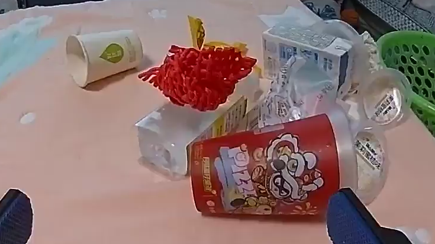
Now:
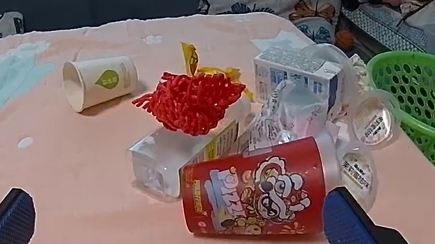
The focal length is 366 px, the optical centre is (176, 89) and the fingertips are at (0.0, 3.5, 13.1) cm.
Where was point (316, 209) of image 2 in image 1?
[328, 190]
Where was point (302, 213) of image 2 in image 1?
[315, 193]
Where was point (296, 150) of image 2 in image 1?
[309, 127]
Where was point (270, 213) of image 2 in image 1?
[281, 193]
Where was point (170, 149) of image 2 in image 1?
[176, 125]
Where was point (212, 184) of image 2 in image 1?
[222, 161]
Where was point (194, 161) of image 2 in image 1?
[202, 138]
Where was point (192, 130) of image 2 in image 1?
[201, 106]
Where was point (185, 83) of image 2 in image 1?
[194, 56]
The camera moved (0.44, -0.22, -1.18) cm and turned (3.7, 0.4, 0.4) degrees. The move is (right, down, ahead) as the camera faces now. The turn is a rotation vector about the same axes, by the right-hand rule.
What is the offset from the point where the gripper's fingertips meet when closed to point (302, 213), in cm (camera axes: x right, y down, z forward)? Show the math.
Match in image 1: (315, 193)
Lens distortion: significant, but it mostly cancels in the depth
Without the rotation = (315, 193) rotated by (-3.7, -0.4, -0.4) degrees = (316, 218)
Parallax in x = 316 - 302 = 14 px
Pixels from centre = 316 - 176 = 140 px
Depth = (focal length * move right - pixels from centre * move ahead) / parallax = (366 * 0.44 - 140 * (-1.18)) / 14 = (161.04 - (-165.2)) / 14 = 326.24 / 14 = 23.3 cm
Right of the camera ~ 8.8 cm
Down from the camera ~ 8.6 cm
From the fingertips = (right, down, depth) - fingertips = (8.8, 8.6, 23.3) - (0.0, 3.5, 13.1) = (8.8, 5.1, 10.2) cm
Would closing now pinch that exact spot? no
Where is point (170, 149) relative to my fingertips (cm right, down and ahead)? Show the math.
Match in image 1: (176, 125)
Lens distortion: small
Without the rotation = (176, 125) rotated by (-3.7, -0.4, -0.4) degrees = (174, 149)
Parallax in x = 174 - 170 = 4 px, too small to triangulate
Depth ~ 32.1 cm
Right of the camera = (x - centre x) * depth / focal length = (170 - 176) * 32.1 / 366 = -0.5 cm
Down from the camera = (y - centre y) * depth / focal length = (149 - 89) * 32.1 / 366 = 5.3 cm
From the fingertips = (right, down, depth) - fingertips = (-0.5, 5.3, 32.1) - (0.0, 3.5, 13.1) = (-0.5, 1.8, 19.0) cm
Would closing now pinch that exact spot? no
